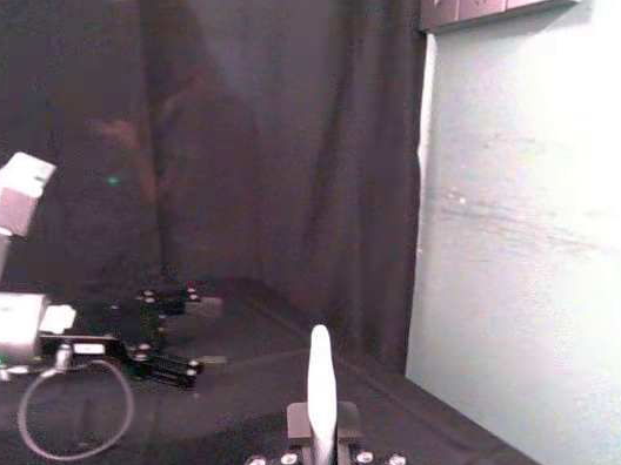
What's the range from the camera to the spot at (0,118) (centimeters)? 69.5cm.
How far is the spot at (234,253) from the spot at (114,317) (centimeters)? 51.8cm.
How far off is the spot at (227,352) from the spot at (0,118) (centimeters)? 50.9cm.
camera to the spot at (234,253) distance pls
I need it in centimeters. 91.4cm.
Along the viewing direction, how far away is the spot at (227,352) (centimeters)? 60.5cm.
